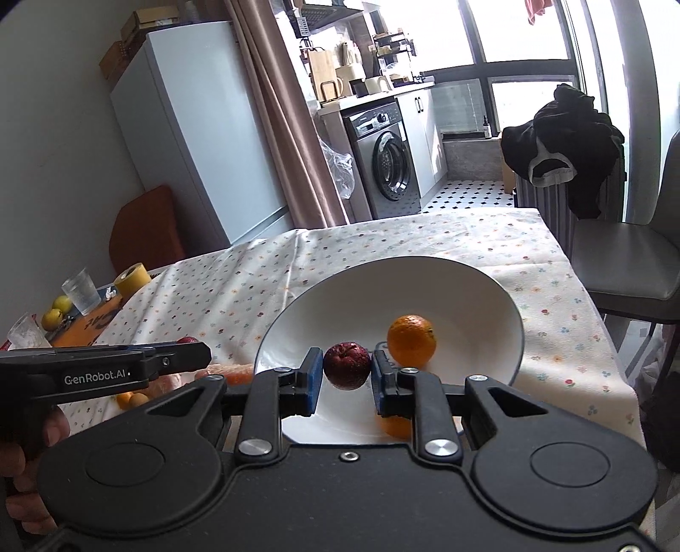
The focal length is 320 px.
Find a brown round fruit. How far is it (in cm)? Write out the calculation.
Location: (345, 361)
Opposite edges: (347, 342), (347, 390)
Apparent size = 390 − 342 = 48 px
Real size ≈ 2.1 cm
Distance = focal length × real size / apparent size = 320 × 2.1 / 48 = 14.0 cm
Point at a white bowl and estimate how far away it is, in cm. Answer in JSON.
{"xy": [475, 321], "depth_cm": 24.3}
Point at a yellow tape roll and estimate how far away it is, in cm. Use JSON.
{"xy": [135, 277], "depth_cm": 54.9}
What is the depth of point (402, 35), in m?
2.04
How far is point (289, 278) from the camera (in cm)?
42.2
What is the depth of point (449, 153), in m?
2.50
